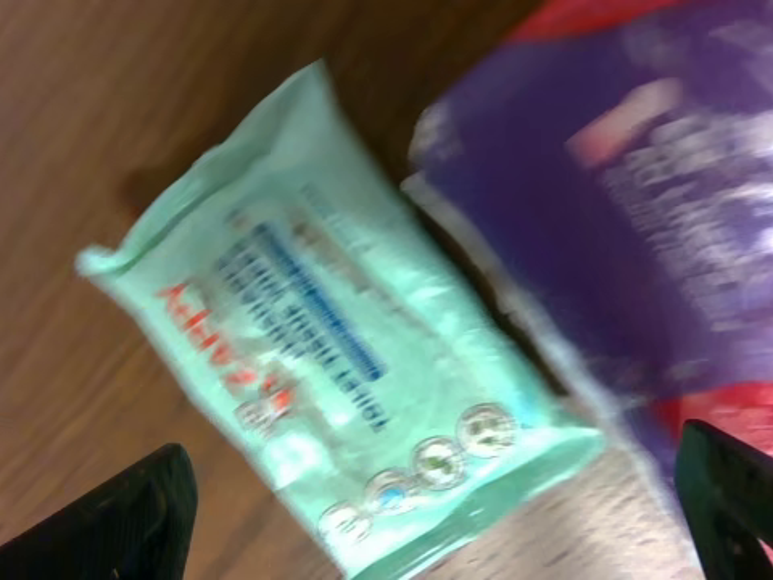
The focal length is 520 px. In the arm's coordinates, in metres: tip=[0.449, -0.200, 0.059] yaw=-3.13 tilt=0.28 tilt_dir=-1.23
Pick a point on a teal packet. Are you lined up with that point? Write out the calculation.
Teal packet: at (337, 353)
Spot straight below the gripper: (436, 395)
Error right in the picture ≈ -0.025 m
Error up in the picture ≈ 0.011 m
Picture right, in the arm's axes = (cos(yaw), sin(yaw)) = (cos(-3.13), sin(-3.13)) = (-1.000, -0.012)
Picture up, in the arm's axes = (-sin(yaw), cos(yaw)) = (0.012, -1.000)
Move = error right × picture right + error up × picture up = -0.025 × (-1.000, -0.012) + 0.011 × (0.012, -1.000) = (0.025, -0.011) m
Target = tip + move = (0.449, -0.200) + (0.025, -0.011) = (0.474, -0.211) m
Distance to move = √(0.025² + (-0.011)²) = 0.027 m
Lined up (within 0.02 m)? 0.027 ≥ 0.02, so no
